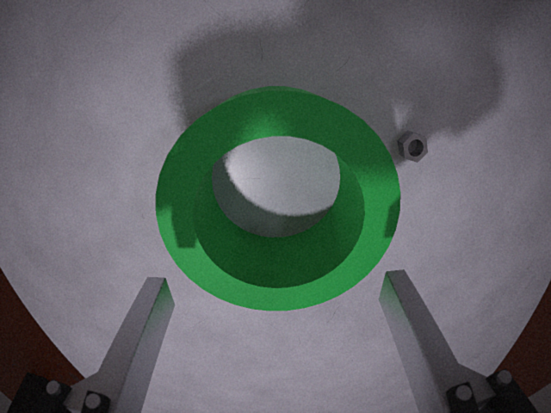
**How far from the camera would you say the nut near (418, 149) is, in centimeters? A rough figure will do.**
15 centimeters.

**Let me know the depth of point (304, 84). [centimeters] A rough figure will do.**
14 centimeters.

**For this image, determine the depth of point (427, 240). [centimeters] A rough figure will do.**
19 centimeters.

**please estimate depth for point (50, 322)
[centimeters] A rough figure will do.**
23 centimeters.

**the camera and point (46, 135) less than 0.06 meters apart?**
No.

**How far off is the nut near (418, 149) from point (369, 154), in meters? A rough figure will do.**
0.07 meters.

